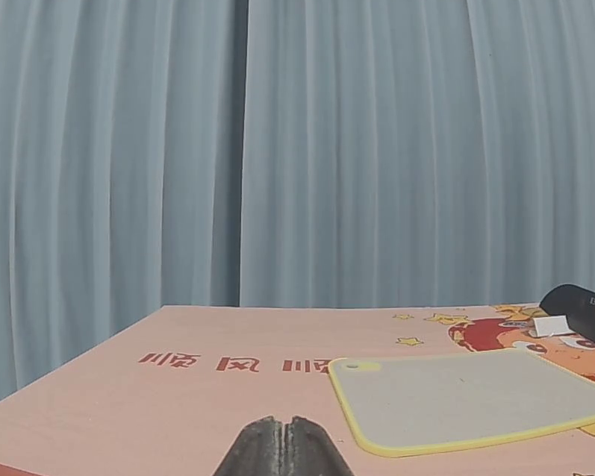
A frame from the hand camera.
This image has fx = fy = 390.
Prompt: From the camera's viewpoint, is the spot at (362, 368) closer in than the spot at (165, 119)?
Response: yes

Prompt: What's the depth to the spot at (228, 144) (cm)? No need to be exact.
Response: about 117 cm

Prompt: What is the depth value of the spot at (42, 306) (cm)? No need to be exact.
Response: about 118 cm

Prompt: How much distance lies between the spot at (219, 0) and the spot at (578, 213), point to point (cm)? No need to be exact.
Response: about 144 cm

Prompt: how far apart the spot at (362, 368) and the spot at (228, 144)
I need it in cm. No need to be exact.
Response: about 92 cm

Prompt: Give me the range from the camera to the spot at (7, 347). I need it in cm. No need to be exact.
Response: about 118 cm

